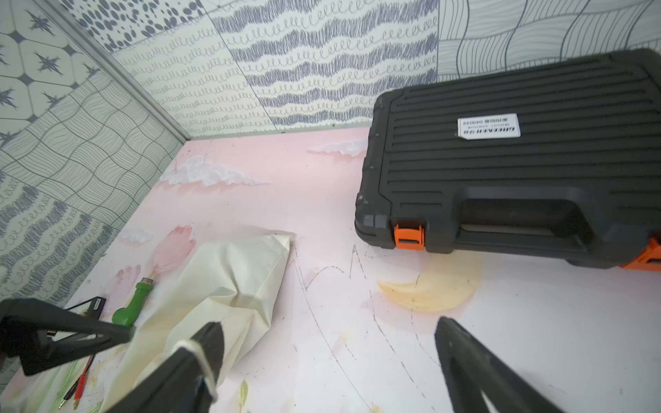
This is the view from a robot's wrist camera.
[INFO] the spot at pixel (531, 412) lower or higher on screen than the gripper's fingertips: lower
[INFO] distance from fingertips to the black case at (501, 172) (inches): 11
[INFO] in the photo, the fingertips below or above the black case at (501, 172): below
